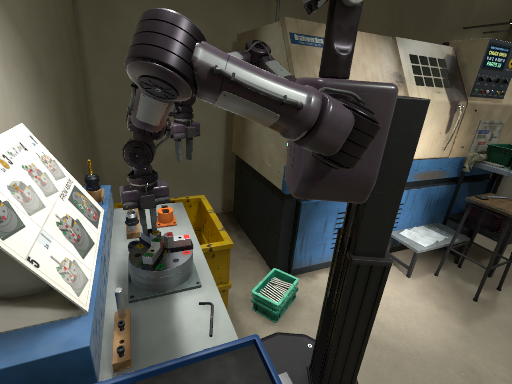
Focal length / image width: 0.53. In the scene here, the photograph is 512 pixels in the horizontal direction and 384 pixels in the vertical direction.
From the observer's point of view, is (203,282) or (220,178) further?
(220,178)

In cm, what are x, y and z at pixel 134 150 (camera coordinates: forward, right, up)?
(61.9, -27.0, 9.2)

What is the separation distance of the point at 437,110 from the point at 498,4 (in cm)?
272.1

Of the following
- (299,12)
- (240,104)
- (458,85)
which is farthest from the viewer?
(299,12)

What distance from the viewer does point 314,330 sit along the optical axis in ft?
5.391

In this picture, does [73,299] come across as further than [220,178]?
No

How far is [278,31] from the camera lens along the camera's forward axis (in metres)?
1.658

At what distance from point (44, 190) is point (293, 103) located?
564mm

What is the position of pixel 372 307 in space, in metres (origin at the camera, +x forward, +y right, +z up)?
(0.819, 0.342, -0.339)

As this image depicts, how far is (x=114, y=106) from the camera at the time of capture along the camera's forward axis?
221.2 cm

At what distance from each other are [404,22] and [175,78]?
352.6 cm

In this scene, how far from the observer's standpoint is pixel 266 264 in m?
2.192

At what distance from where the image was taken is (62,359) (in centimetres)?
43.2

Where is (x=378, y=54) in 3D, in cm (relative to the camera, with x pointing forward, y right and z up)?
(186.6, 82.1, 92.1)

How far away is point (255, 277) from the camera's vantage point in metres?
2.040

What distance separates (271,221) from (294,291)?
507 millimetres

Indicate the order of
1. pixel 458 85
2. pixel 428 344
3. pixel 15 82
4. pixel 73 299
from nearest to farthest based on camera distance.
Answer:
pixel 73 299, pixel 15 82, pixel 428 344, pixel 458 85

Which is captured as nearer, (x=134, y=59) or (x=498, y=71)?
(x=134, y=59)

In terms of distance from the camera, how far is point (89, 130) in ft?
6.968

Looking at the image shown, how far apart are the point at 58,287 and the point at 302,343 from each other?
1093 millimetres

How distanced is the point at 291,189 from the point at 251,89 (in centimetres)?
33.4

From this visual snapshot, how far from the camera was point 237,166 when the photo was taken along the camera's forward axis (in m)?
2.626

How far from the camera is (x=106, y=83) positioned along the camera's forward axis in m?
2.134
